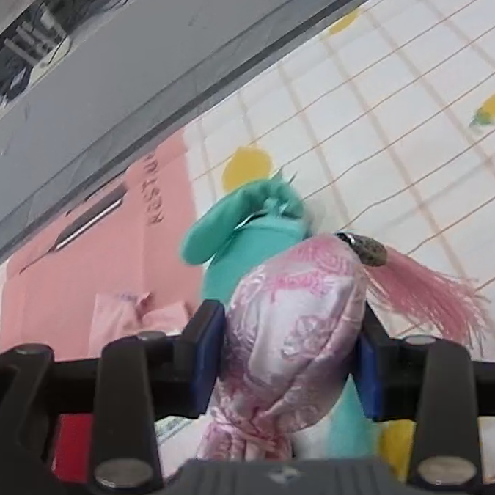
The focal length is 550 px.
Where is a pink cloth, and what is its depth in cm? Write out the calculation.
Location: (293, 316)
Opposite edges: (224, 338), (347, 363)
Span in pixels = √((347 − 224)² + (363 − 338)²) = 126 px
True span ≈ 3.0 cm
Depth = focal length × true span ÷ span in pixels = 550 × 3.0 ÷ 126 = 13.1 cm
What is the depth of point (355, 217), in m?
0.369
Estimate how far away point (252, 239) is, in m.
0.364
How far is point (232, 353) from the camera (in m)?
0.127
